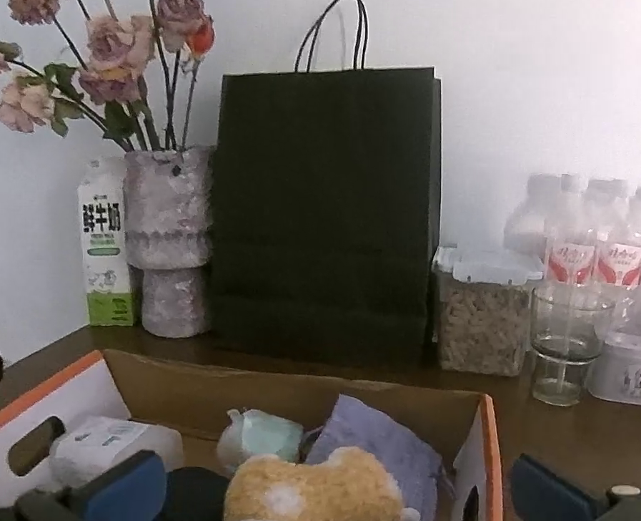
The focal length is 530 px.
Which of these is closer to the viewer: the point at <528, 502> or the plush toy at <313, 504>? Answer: the point at <528, 502>
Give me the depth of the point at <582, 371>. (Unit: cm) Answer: 49.5 cm
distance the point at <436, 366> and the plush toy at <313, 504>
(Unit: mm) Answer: 349 mm
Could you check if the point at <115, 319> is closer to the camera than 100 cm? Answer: yes
